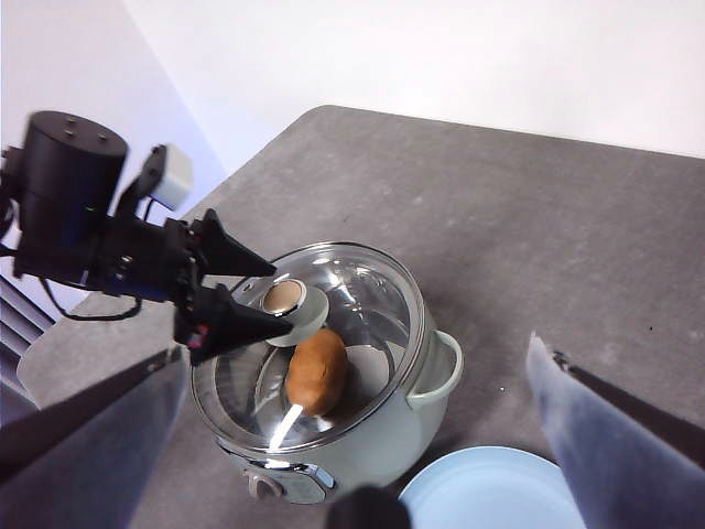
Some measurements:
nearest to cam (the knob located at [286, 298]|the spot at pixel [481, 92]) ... the knob located at [286, 298]
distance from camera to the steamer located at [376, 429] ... 424 millimeters
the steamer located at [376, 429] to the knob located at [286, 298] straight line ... 139 millimeters
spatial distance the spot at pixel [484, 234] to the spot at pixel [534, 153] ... 180 millimeters
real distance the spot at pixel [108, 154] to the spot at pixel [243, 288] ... 244 millimeters
